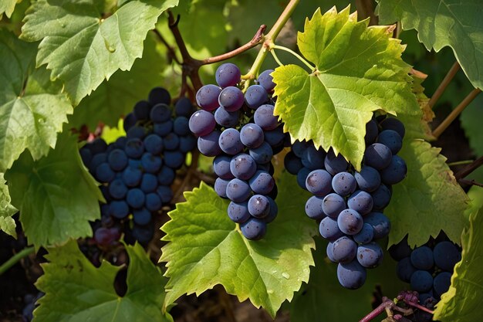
**Question:** Figure out whether the green grape leaf near x=343, y=83 or the point at x=126, y=177 is nearer the camera.
**Answer:** When the point at x=126, y=177 and the green grape leaf near x=343, y=83 are compared by distance to the camera, the closer is the green grape leaf near x=343, y=83.

**Question:** Tell me how far into the scene the dark blue grape near x=446, y=255 sits, measured from the camera. [inches]
**Answer:** From the lens, the dark blue grape near x=446, y=255 is about 23.7 inches away.

**Question:** I'd like the distance from the camera to the point at x=219, y=111. [inches]
**Answer:** The point at x=219, y=111 sits 23.2 inches from the camera.

